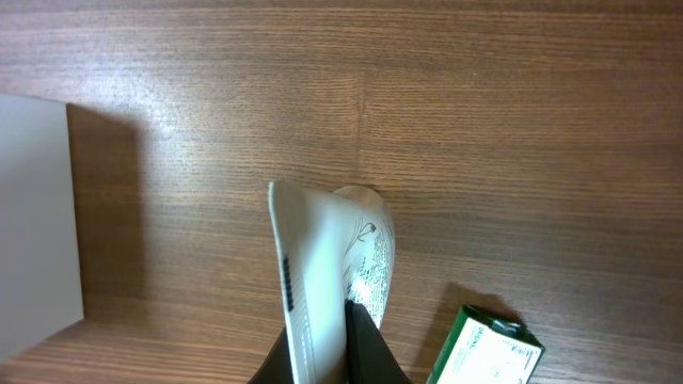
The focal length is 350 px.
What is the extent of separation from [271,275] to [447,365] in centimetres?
14.4

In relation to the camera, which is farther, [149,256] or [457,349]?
[149,256]

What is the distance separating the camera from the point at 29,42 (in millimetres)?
281

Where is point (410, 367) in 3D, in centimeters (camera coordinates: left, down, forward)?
(-5.6, 13.6, 26.6)

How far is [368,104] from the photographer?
0.824 feet

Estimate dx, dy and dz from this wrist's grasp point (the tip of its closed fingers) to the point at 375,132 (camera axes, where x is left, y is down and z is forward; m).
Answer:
(-0.027, -0.077, 0.158)

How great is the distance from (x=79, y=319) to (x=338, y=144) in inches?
10.59

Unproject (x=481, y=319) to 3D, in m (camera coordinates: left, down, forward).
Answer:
(-0.098, 0.088, 0.236)

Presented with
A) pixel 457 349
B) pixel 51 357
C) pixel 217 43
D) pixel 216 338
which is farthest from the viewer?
pixel 51 357

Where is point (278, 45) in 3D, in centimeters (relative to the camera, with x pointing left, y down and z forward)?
(4.5, -10.8, 25.6)

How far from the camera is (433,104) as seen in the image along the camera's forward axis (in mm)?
245

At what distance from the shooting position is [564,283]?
9.68 inches

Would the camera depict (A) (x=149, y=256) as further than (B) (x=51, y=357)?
No

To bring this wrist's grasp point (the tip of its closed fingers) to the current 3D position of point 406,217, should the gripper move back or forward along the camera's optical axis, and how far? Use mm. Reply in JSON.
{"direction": "forward", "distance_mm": 161}

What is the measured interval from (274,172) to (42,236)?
183 millimetres

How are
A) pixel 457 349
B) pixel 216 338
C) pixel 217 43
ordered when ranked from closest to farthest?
pixel 457 349 → pixel 217 43 → pixel 216 338

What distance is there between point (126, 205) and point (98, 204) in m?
0.026

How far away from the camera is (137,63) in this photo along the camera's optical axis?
271 mm

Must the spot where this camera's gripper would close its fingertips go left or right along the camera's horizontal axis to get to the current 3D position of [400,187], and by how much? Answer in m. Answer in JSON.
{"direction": "right", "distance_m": 0.046}

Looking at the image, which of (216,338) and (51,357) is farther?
(51,357)

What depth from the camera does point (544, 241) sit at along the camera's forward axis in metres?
0.245

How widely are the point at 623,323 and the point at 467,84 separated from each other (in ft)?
0.664

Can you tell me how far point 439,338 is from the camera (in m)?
0.261

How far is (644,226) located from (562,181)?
0.062 metres

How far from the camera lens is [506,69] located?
0.237 m

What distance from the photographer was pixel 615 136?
233 mm

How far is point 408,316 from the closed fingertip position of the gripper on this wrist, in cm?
18.6
